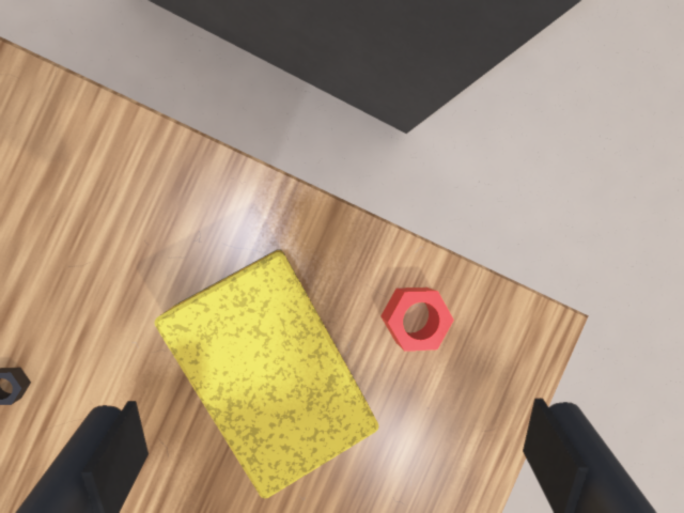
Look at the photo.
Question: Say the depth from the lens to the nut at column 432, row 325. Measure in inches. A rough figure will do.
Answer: 9 inches.

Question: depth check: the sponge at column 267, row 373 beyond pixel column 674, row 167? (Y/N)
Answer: N.

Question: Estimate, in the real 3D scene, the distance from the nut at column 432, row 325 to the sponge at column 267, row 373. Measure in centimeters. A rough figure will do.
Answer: 10 centimeters.

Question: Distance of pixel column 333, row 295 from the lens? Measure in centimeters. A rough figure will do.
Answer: 24 centimeters.

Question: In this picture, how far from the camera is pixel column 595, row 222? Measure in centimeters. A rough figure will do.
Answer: 124 centimeters.

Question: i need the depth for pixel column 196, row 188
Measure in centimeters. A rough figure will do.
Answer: 22 centimeters.

